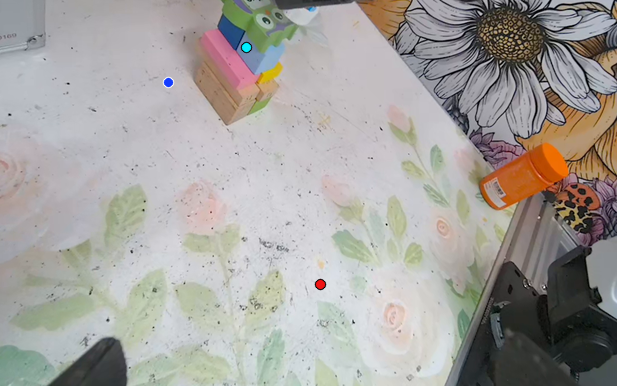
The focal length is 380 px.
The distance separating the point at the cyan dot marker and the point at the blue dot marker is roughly 9.3cm.
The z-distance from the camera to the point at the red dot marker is 38.7cm.
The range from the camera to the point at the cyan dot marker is 35.7cm.
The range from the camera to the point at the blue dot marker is 38.8cm.
